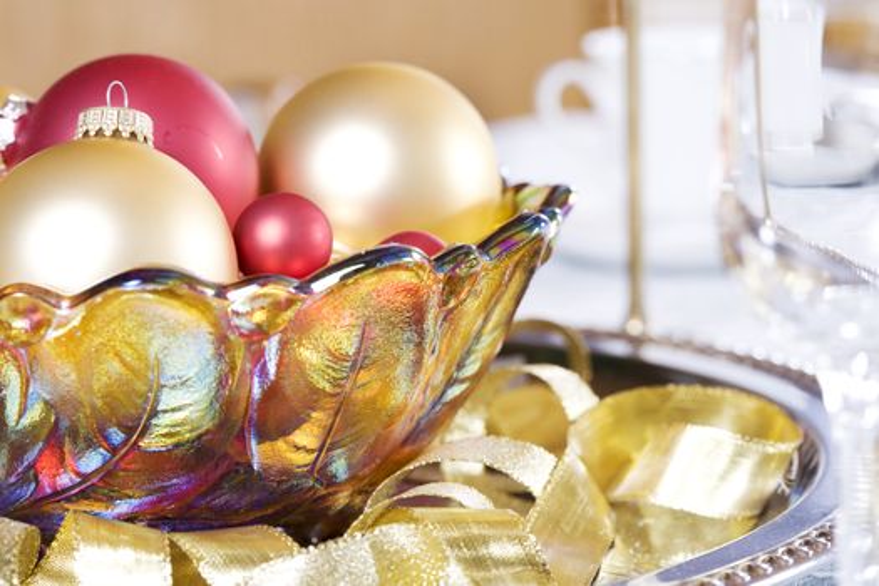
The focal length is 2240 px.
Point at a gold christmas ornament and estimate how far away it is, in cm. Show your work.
Pixel: (385, 154)
Opposite edges: (272, 124), (509, 205)
Span in pixels = √((509 − 272)² + (205 − 124)²) = 250 px
True span ≈ 6.0 cm
Distance from the camera = focal length × true span ÷ span in pixels = 2240 × 6.0 ÷ 250 = 53.8 cm
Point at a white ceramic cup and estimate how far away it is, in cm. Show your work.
Pixel: (660, 123)
Opposite edges: (618, 29), (712, 263)
Span in pixels = √((712 − 618)² + (263 − 29)²) = 252 px
True span ≈ 10.2 cm
Distance from the camera = focal length × true span ÷ span in pixels = 2240 × 10.2 ÷ 252 = 90.7 cm
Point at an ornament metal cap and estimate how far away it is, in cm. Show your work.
Pixel: (116, 119)
Opposite edges: (79, 116), (151, 123)
Span in pixels = √((151 − 79)² + (123 − 116)²) = 72 px
True span ≈ 1.6 cm
Distance from the camera = focal length × true span ÷ span in pixels = 2240 × 1.6 ÷ 72 = 49.8 cm
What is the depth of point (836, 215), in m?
0.496
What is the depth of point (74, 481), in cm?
46.4
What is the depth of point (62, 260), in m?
0.460
